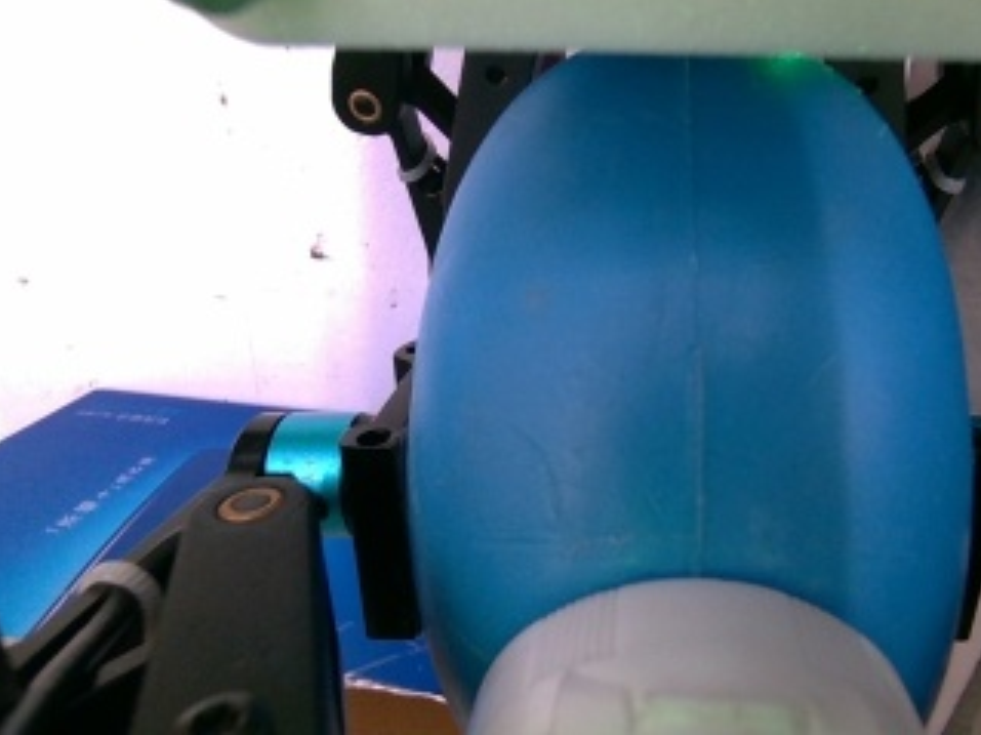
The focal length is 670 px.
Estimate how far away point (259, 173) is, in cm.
30.1
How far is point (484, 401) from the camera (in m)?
0.065
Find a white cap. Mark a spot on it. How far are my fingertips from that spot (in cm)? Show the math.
Where the fingertips would meet: pixel (648, 403), depth ≈ 11.2 cm
White cap: pixel (693, 656), depth ≈ 5.2 cm
Ahead = object depth − fingertip depth = 5.2 − 11.2 = -6.0 cm
Right of the fingertips ≈ -0.2 cm
Down from the fingertips ≈ 1.6 cm
Total distance = √(ahead² + right² + down²) = √((-6.0)² + (-0.2)² + 1.6²) = 6.2 cm
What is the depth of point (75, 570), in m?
0.227
